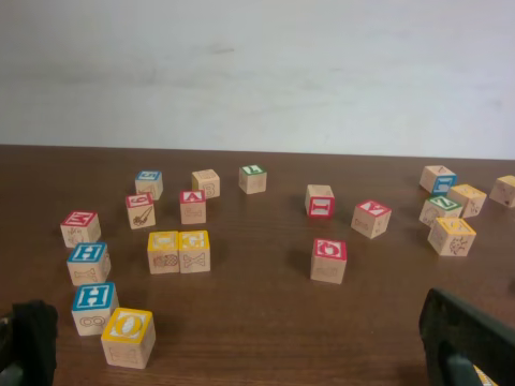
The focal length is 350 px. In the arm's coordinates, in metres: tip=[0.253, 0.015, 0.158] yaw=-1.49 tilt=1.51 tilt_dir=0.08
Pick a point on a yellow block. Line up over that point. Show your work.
Yellow block: at (128, 323)
Going straight down, the gripper lands: below the image
Gap right in the image ~ -0.072 m
Gap up in the image ~ 0.113 m
Image right, in the arm's axes = (cos(yaw), sin(yaw)) = (cos(-1.49), sin(-1.49)) = (0.081, -0.997)
Image up, in the arm's axes = (-sin(yaw), cos(yaw)) = (0.997, 0.081)
Move = gap right * image right + gap up * image up = -0.072 * (0.081, -0.997) + 0.113 * (0.997, 0.081) = (0.107, 0.081) m
Goal = tip + move = (0.253, 0.015) + (0.107, 0.081) = (0.360, 0.096) m
Length of the move = sqrt(0.107**2 + 0.081**2) = 0.134 m
Lined up to begin with (within 0.02 m)? 0.134 >= 0.02, so no
